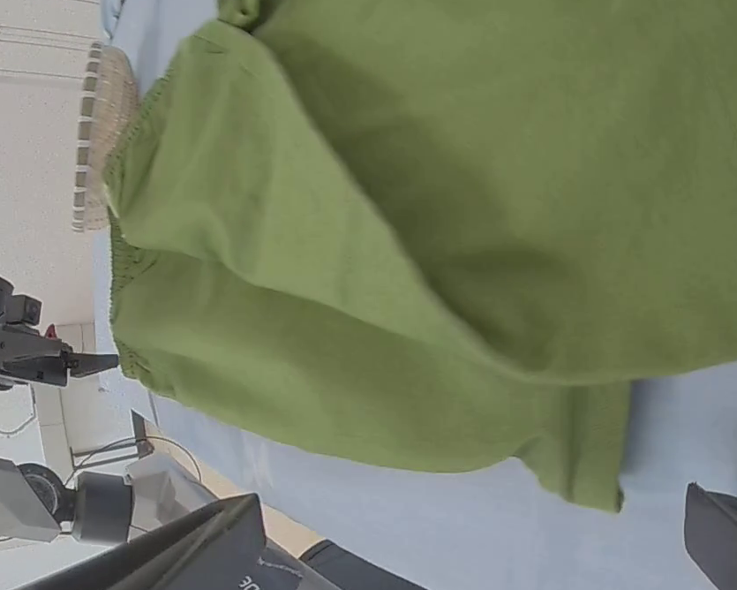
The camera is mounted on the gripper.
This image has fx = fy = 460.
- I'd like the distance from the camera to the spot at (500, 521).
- The camera is 13.4 cm from the spot at (500, 521).
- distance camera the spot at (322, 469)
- Roughly 22.1 cm from the viewpoint.
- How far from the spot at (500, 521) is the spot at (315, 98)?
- Roughly 17.0 cm in a straight line.
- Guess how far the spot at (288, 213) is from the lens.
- 17.0 cm.
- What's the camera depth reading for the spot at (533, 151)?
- I'd estimate 11.0 cm.
